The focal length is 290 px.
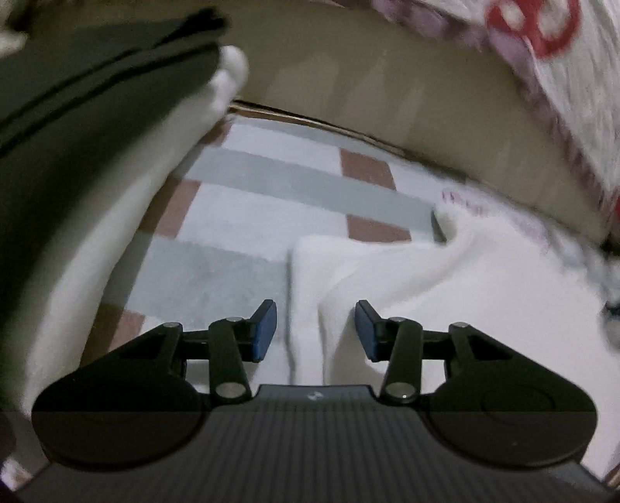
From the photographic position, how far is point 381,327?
4.27 inches

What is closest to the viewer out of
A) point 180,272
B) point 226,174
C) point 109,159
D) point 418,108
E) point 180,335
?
point 180,335

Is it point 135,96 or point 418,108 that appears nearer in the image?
point 135,96

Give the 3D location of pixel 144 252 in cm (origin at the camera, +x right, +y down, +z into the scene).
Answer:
(-11.5, 0.5, 17.9)

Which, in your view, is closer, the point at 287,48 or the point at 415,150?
the point at 287,48

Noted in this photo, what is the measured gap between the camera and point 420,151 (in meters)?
0.416

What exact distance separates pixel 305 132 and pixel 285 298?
266mm

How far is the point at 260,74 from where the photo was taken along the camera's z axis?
352 millimetres

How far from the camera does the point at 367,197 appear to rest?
1.030 feet

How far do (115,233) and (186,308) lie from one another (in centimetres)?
6.3

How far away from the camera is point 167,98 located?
0.533 feet

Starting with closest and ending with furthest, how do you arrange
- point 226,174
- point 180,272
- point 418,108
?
1. point 180,272
2. point 226,174
3. point 418,108

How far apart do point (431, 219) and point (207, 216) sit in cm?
24.8

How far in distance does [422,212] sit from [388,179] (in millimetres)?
63

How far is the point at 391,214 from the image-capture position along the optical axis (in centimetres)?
30.7

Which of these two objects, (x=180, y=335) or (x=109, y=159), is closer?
(x=180, y=335)

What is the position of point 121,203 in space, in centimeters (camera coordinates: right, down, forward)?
(-10.9, -2.4, 14.2)

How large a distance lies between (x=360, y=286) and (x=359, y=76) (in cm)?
30.6

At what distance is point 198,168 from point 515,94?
44.5 centimetres

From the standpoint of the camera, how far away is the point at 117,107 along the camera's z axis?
0.114 metres

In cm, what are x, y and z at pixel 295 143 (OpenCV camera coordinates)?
(-1.8, -12.6, 34.7)

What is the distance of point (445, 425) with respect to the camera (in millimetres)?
47

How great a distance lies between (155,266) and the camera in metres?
0.176
